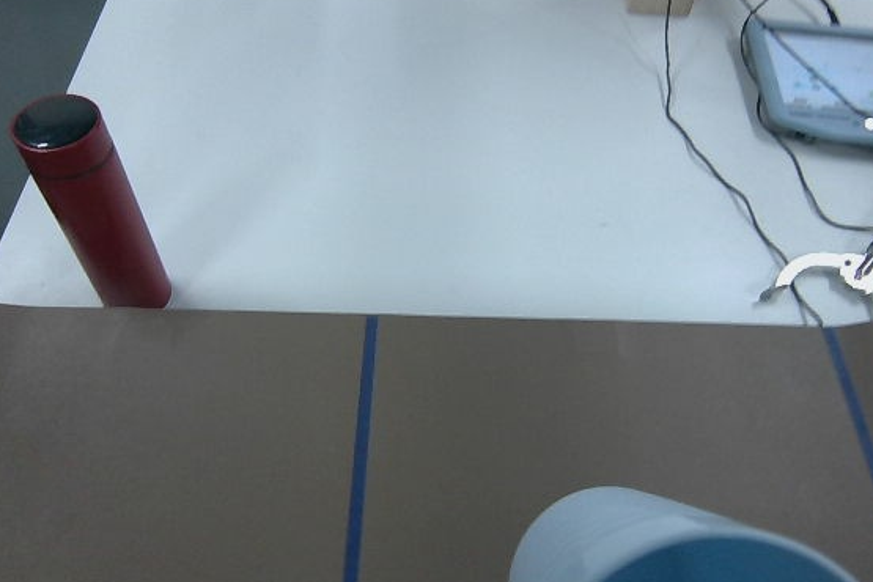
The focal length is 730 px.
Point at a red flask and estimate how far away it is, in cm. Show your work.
Position in the image: (87, 197)
Edge pixels: (59, 224), (131, 188)
Size in the image = sqrt((131 - 59)**2 + (224 - 188)**2) = 80 px
Physical size ~ 6.1 cm
Distance = focal length * physical size / size in the image = 730 * 6.1 / 80 = 55.7 cm
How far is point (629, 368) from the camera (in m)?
0.584
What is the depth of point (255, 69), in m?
0.906
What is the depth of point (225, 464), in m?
0.519
